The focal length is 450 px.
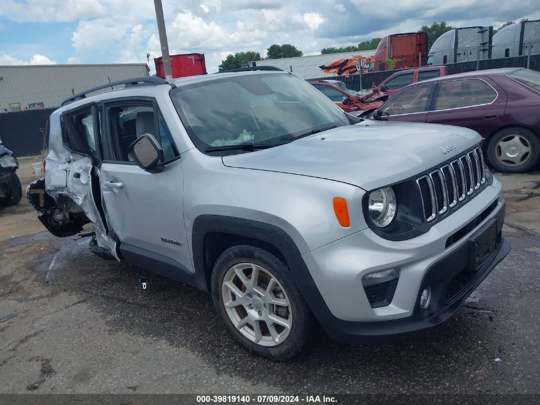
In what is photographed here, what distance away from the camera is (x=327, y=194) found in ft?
7.86

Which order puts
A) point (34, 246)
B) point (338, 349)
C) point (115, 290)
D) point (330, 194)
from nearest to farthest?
point (330, 194)
point (338, 349)
point (115, 290)
point (34, 246)

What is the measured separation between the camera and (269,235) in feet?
8.36

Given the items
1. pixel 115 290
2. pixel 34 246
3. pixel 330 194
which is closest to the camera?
pixel 330 194

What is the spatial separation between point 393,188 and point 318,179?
16.5 inches

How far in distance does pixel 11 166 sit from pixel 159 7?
241 inches

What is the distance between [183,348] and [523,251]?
10.6ft

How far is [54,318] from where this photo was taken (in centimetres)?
396

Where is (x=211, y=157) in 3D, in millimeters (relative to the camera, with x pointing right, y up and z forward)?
(-389, 298, 3015)

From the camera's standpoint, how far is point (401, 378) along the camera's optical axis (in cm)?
266

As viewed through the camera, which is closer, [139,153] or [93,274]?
[139,153]

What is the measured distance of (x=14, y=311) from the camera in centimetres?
422

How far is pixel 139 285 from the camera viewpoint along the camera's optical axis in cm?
447

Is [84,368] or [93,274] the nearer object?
[84,368]

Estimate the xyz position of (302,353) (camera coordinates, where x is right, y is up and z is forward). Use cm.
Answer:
(20, -93, 279)

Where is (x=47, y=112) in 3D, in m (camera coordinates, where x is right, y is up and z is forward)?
(-9.22, 3.73, 18.74)

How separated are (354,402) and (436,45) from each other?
24986 mm

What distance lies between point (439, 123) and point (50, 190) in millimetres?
5895

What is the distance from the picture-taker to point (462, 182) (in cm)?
289

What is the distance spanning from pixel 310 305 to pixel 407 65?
74.2ft

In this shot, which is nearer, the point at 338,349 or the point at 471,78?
the point at 338,349

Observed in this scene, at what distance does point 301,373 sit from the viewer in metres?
2.80

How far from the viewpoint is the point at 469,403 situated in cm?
240
